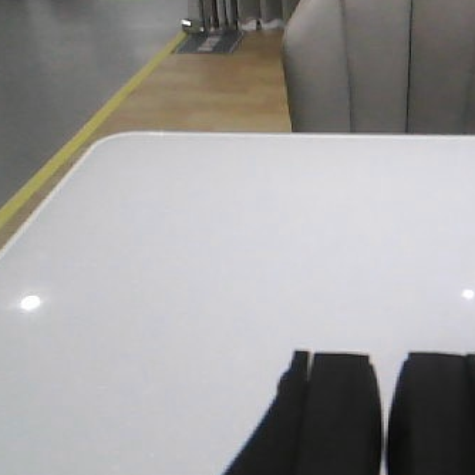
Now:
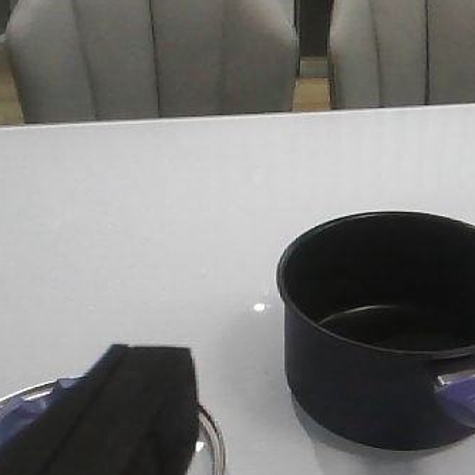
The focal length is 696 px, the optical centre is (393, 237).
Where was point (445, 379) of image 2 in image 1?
out of view
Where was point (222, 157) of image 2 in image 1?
[471, 183]
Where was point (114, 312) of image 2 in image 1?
[363, 344]
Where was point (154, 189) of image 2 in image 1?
[405, 214]
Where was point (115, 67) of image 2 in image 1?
[373, 73]
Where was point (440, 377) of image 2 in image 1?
out of view
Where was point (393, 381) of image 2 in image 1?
out of view
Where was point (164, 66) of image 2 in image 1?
[416, 73]
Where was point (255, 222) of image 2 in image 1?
out of view
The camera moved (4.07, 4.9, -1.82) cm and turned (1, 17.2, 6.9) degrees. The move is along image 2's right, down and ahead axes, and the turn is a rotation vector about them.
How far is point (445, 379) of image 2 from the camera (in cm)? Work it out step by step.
Same point in image 1: out of view, so can't triangulate
Depth by eye ≈ 38.2 cm
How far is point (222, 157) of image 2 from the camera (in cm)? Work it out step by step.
Same point in image 1: (471, 183)
Lens distortion: small
Corrected for the turn = (471, 183) rotated by (-1, -17.2, -6.9) degrees = (254, 198)
Disparity in y = 198 - 157 = 41 px
Pixels from centre = 198 - 237 = -39 px
Depth = (focal length * move down - pixels from centre * move ahead) / disparity = (696 * 4.9 - (-39) * (-1.82)) / 41 = (3410.4 - 70.98) / 41 = 3339.42 / 41 = 81.4 cm
